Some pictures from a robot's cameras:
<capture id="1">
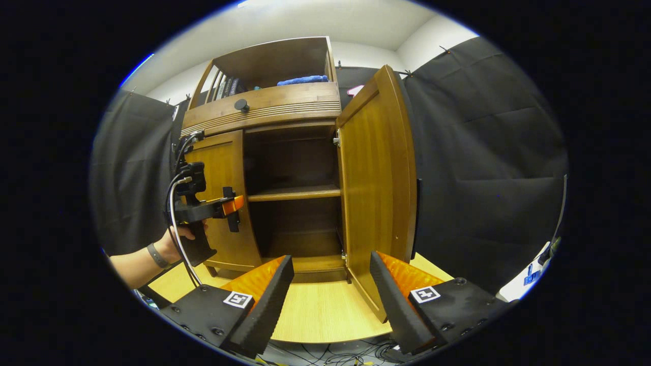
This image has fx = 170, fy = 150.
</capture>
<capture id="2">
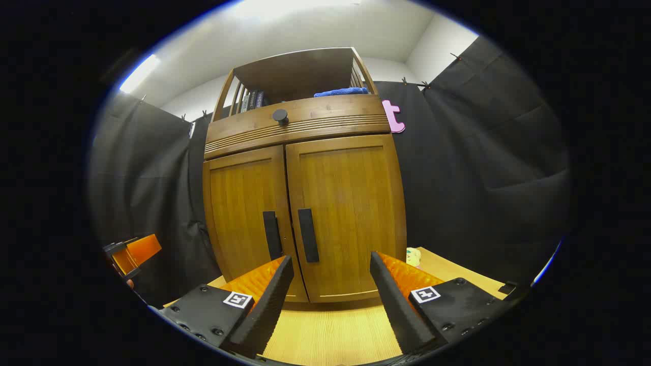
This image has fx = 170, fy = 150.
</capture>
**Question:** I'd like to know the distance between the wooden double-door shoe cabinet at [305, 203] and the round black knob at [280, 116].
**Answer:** 26.3 cm.

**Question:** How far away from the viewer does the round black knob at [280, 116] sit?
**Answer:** 37.1 cm.

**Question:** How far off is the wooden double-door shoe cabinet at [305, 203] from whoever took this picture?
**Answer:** 39.3 cm.

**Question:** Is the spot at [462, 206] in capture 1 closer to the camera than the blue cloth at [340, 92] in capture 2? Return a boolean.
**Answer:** False

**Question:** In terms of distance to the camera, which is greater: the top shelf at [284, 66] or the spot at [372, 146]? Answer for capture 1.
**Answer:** The top shelf at [284, 66].

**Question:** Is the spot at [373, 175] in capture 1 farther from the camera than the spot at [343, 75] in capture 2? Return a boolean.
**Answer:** False

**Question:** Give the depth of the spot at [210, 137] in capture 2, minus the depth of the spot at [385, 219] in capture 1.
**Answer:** 19.7 cm.

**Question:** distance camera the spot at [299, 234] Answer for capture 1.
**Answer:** 78.3 cm.

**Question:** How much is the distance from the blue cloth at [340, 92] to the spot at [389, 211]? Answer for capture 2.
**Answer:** 43.4 cm.

